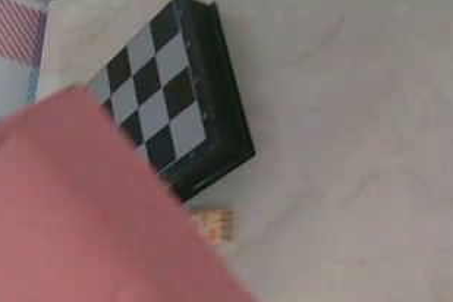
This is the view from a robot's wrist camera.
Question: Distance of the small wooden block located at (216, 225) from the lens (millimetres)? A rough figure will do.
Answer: 527 mm.

